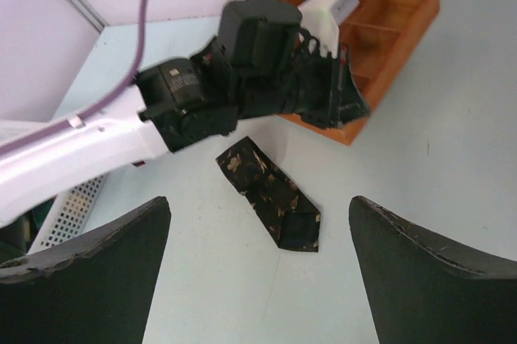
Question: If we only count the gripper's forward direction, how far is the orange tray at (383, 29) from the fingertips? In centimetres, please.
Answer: 36.9 cm

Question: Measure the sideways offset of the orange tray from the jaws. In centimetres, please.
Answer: Right by 18.3 cm

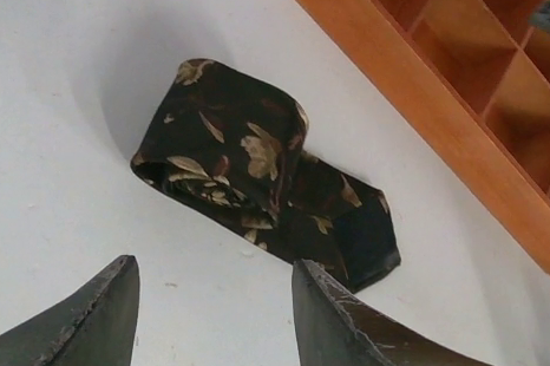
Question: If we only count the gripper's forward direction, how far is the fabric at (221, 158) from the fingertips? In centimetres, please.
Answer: 9.6 cm

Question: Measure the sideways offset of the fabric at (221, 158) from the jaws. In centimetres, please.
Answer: Right by 0.4 cm

